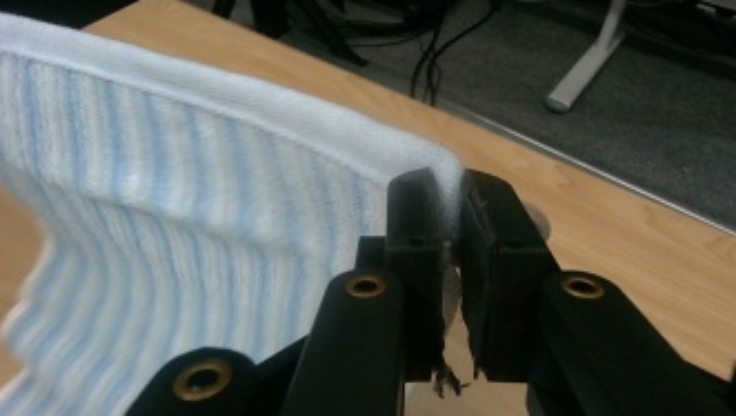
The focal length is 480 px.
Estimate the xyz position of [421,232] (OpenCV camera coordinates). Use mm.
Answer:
(9, 4, 81)

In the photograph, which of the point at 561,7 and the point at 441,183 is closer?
the point at 441,183

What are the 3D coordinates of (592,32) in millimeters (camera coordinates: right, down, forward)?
(808, -632, 1664)

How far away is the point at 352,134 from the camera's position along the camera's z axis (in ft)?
0.393

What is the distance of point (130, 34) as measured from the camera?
57.9cm

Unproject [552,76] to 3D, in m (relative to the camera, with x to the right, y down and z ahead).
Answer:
(0.598, -0.424, 1.513)

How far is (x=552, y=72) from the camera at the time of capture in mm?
1530

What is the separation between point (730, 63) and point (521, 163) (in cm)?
160.1

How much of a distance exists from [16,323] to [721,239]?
0.533m

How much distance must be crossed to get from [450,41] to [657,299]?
1.472 meters

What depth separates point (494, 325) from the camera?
0.254 ft

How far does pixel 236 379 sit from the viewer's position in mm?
59

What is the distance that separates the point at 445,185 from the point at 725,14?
209.4cm

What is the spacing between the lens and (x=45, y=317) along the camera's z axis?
13.47 inches

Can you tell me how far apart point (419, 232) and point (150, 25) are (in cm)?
62.2

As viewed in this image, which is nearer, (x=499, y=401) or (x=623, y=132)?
(x=499, y=401)

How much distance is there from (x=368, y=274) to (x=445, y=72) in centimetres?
155.8

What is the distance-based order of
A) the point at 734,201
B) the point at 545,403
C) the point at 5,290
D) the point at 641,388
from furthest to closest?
the point at 734,201, the point at 5,290, the point at 545,403, the point at 641,388

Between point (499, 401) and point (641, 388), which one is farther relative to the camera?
point (499, 401)

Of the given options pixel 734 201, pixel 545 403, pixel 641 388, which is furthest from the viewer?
pixel 734 201

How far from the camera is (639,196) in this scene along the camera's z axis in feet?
1.323

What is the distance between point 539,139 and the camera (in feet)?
4.373

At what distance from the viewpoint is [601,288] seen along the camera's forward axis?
2.72 inches
